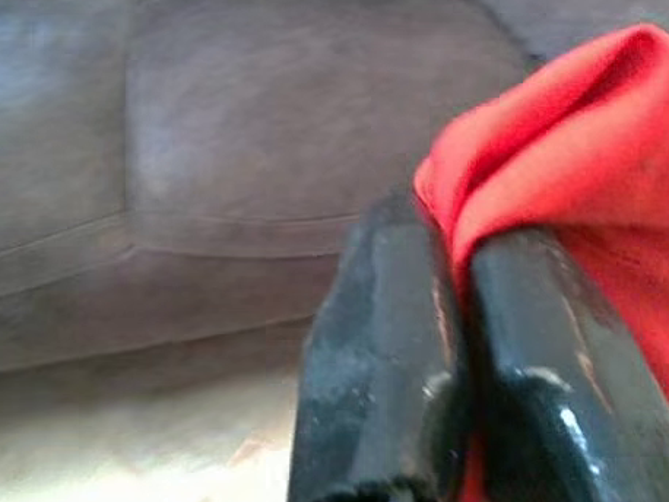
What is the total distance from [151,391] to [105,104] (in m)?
0.439

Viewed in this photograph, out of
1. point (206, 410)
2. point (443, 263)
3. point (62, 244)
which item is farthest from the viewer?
point (206, 410)

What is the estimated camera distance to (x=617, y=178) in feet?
0.245

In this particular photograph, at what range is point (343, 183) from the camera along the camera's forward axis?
570mm

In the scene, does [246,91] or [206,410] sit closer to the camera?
[246,91]

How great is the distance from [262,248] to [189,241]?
2.69 inches

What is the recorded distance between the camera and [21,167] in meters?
0.550

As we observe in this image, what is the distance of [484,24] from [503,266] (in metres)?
0.746

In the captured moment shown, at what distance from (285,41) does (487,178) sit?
2.093 feet

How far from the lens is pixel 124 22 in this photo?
0.746 meters

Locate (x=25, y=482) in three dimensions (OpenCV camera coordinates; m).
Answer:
(-0.395, 0.295, 0.792)

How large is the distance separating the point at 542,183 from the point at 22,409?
93.9 centimetres

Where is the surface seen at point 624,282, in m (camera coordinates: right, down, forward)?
(0.043, 0.005, 0.086)

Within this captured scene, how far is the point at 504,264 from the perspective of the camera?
63mm

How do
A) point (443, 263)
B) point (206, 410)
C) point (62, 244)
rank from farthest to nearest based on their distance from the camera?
point (206, 410), point (62, 244), point (443, 263)

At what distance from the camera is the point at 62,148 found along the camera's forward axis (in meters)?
0.566

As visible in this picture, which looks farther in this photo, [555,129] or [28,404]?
[28,404]

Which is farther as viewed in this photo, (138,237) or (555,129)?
(138,237)

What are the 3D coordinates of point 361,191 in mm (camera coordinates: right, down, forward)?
(27, -58, 572)

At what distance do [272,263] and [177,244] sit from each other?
0.304ft

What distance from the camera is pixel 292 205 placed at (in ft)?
1.855

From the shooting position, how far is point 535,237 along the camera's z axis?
0.066 m

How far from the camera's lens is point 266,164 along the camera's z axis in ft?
1.853
